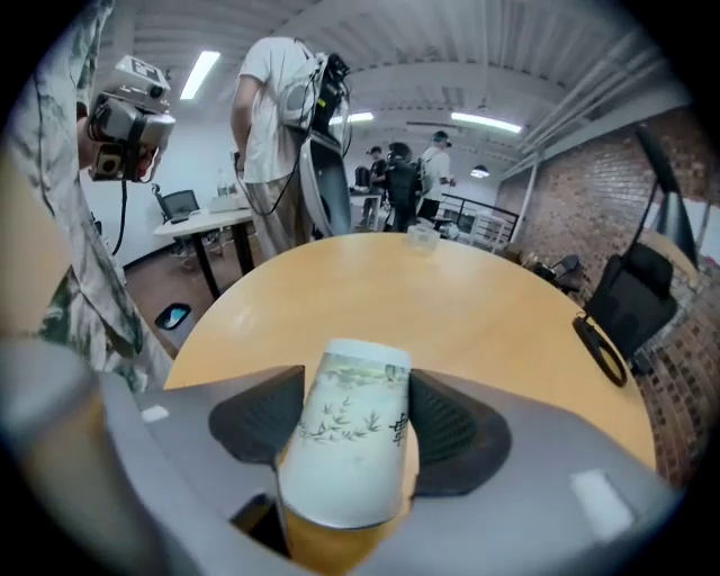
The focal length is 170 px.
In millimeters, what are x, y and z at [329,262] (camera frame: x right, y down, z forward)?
(-75, -56, 386)

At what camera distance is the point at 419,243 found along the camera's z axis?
52.7cm

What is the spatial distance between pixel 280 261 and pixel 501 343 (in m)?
0.46

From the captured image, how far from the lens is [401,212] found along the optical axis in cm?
139.1

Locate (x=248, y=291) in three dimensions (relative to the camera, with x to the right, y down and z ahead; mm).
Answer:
(-200, 9, 266)

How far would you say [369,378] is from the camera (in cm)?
7.6

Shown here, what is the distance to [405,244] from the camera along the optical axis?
0.54 metres

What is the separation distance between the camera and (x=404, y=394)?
7.9 centimetres

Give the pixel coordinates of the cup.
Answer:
[343, 451]

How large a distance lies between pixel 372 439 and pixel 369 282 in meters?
0.28

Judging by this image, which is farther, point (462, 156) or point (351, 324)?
point (462, 156)

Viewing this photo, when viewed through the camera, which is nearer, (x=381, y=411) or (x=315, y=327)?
(x=381, y=411)

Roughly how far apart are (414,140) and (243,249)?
481.0cm

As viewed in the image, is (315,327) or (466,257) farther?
(466,257)

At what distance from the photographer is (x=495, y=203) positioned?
3.49m

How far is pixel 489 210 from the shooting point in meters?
3.28

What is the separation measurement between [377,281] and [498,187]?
17.075ft

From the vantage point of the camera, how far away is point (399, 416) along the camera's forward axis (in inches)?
2.82
